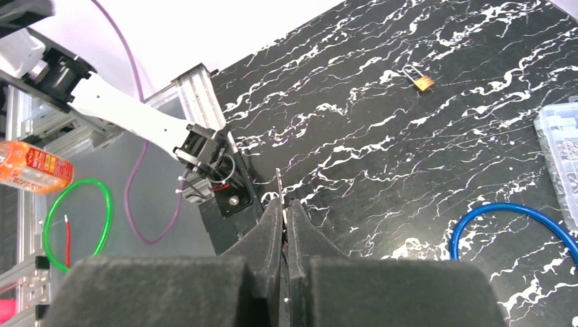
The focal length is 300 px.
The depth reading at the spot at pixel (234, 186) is 23.8 inches.
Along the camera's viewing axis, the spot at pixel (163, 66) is 29.0 inches out.
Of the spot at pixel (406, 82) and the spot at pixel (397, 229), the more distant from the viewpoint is the spot at pixel (406, 82).
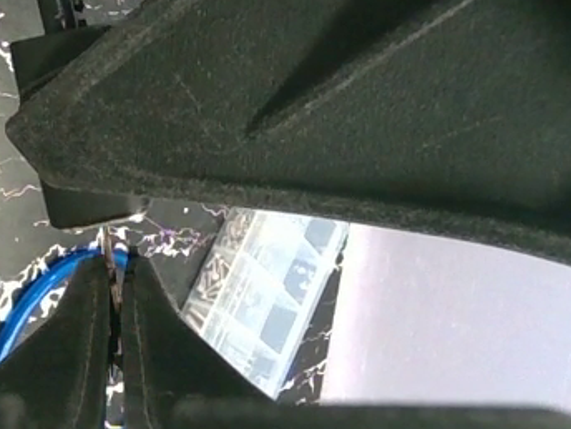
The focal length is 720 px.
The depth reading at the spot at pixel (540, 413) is 1.5 inches.
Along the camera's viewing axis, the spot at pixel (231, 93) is 3.9 inches out.
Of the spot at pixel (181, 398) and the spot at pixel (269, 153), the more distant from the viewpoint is the spot at pixel (269, 153).
